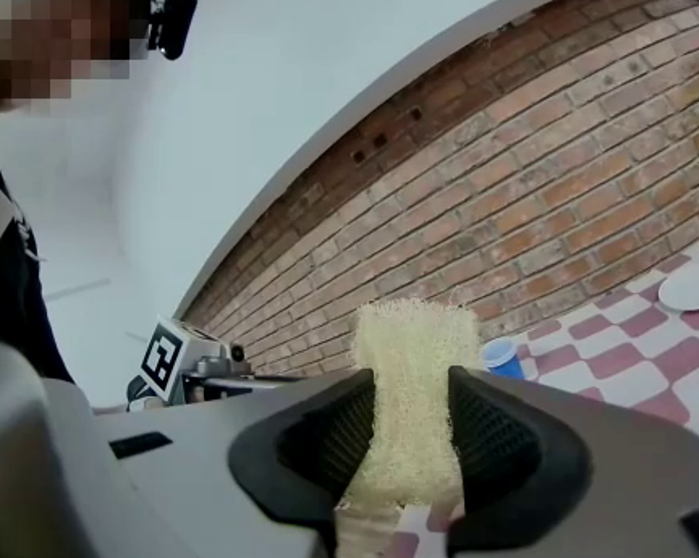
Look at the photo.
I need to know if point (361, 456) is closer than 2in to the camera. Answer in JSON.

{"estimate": false}

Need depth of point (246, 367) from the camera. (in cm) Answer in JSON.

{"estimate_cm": 28.8}

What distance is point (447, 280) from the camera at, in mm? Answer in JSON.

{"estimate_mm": 609}

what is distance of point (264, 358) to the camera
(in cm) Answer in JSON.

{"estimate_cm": 123.2}

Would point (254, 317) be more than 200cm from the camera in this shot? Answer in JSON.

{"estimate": false}

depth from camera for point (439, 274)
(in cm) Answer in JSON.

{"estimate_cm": 61.7}

